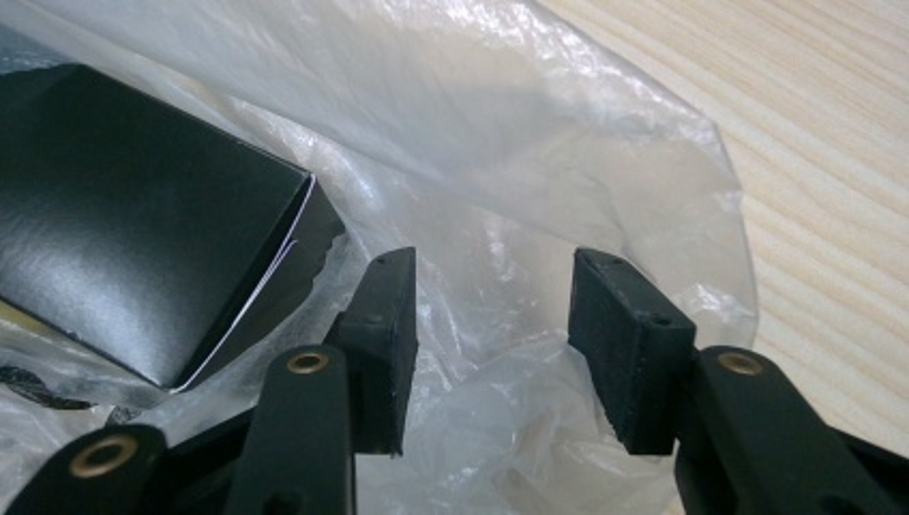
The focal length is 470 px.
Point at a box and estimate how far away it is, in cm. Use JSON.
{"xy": [118, 234], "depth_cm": 9.6}
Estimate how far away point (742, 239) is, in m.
0.151
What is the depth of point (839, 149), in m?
0.162
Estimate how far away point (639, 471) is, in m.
0.112
